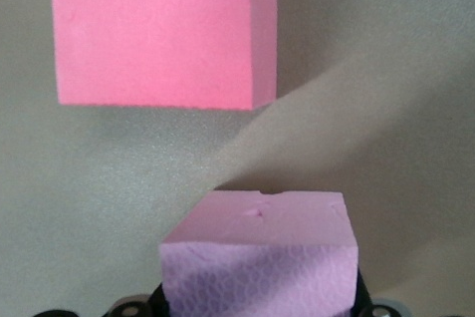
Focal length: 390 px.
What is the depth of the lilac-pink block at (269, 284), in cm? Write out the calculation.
Real size ≈ 6.0 cm
Opposite edges: (163, 284), (356, 284)
Apparent size = 356 - 163 = 193 px
Depth = focal length · real size / apparent size = 390 · 6.0 / 193 = 12.1 cm
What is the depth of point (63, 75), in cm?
11.5
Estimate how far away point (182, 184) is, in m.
0.18
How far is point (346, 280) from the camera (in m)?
0.12
